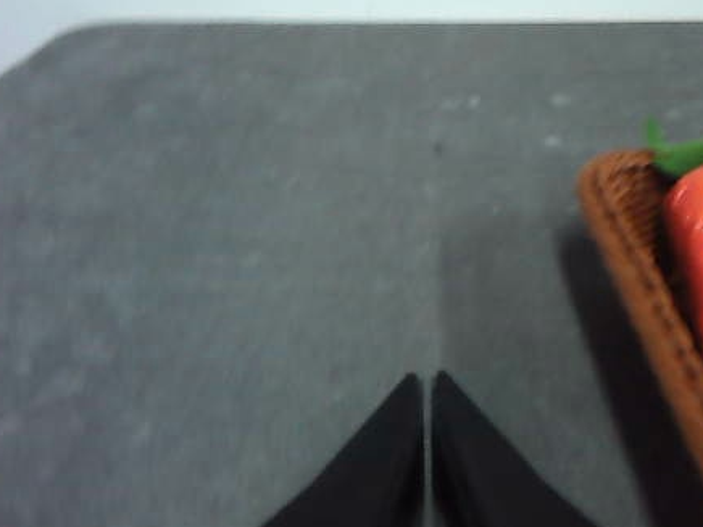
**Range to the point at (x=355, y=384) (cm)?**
About 31.1 centimetres from the camera.

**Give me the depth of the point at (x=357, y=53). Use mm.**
650 millimetres, roughly.

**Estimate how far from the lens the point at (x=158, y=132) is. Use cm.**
Looks like 52.0 centimetres.

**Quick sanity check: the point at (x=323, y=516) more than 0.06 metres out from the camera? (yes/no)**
yes

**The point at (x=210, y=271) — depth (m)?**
Close to 0.382 metres.

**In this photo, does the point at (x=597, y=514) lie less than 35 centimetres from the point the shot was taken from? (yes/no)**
yes

